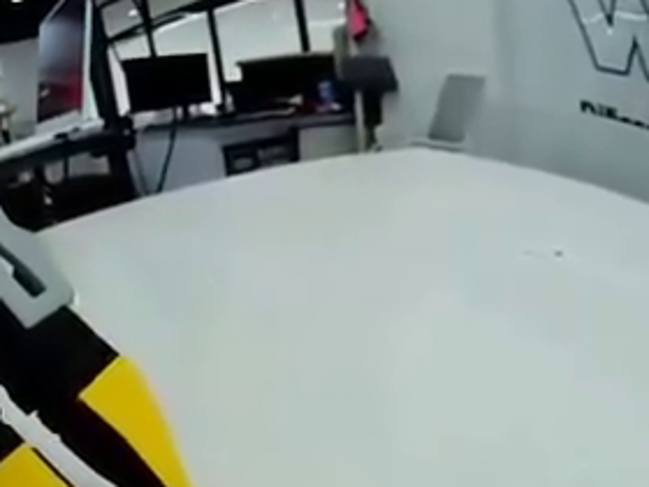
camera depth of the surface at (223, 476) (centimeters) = 15.8
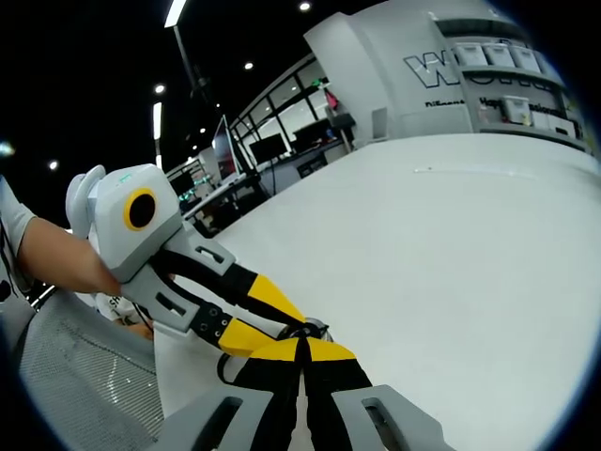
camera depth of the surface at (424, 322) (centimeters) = 11.6
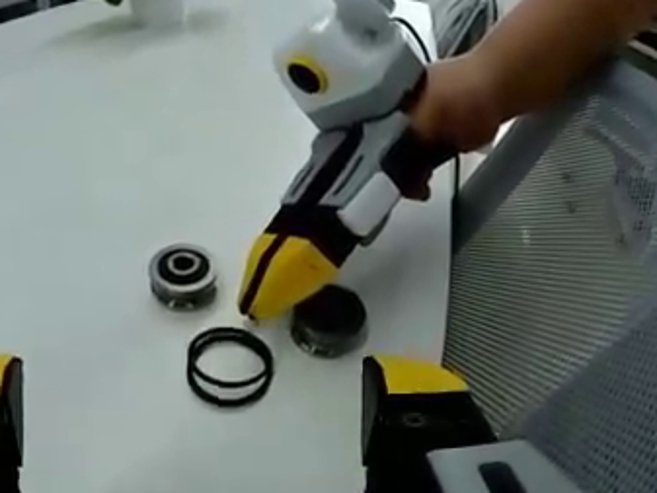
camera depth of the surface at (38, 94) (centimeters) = 43.1
